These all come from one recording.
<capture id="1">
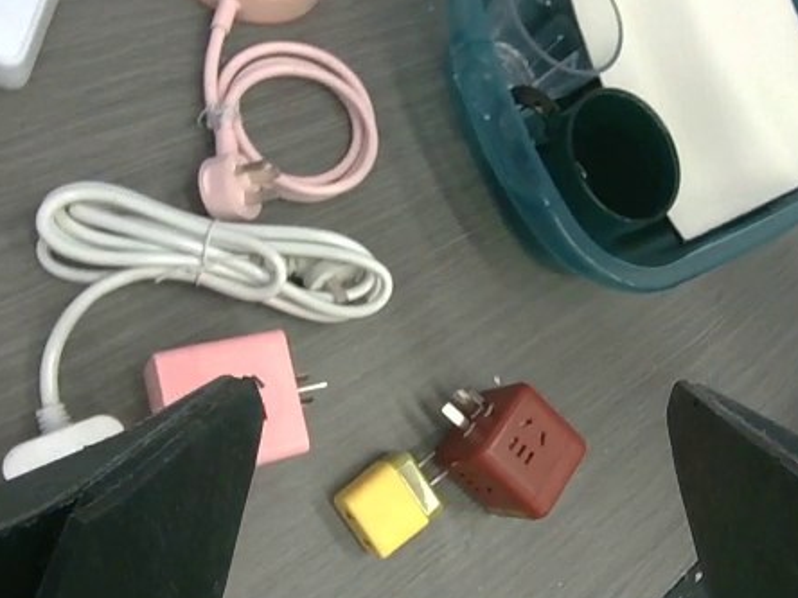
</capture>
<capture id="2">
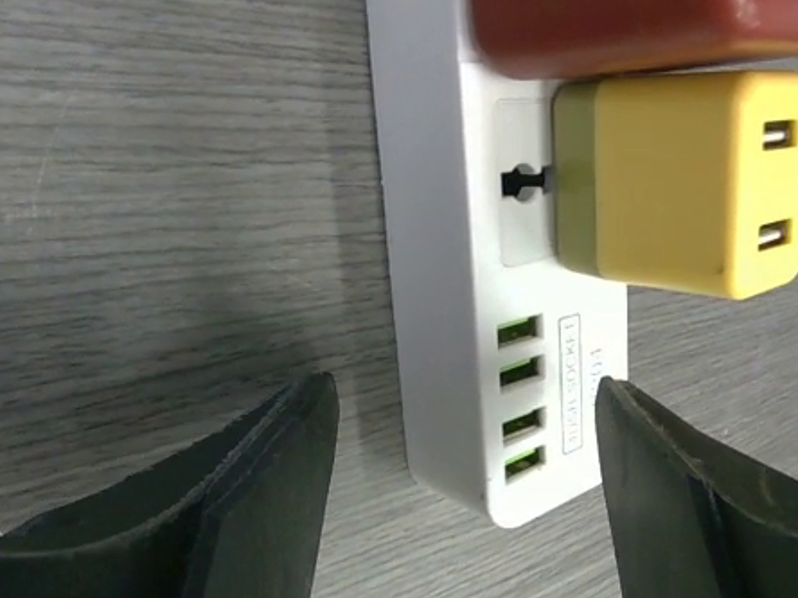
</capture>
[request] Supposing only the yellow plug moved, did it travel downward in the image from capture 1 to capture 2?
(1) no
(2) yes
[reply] 1
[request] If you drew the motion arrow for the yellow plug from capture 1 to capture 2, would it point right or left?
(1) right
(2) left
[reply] 1
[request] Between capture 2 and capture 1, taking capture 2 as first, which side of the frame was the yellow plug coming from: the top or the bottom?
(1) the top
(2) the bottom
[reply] 1
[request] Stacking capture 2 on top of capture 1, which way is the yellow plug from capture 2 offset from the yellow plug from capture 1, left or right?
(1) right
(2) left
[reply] 1
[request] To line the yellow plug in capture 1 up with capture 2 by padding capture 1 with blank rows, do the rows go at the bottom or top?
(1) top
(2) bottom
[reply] 2
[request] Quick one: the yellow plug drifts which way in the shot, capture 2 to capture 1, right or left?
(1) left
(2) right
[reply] 1
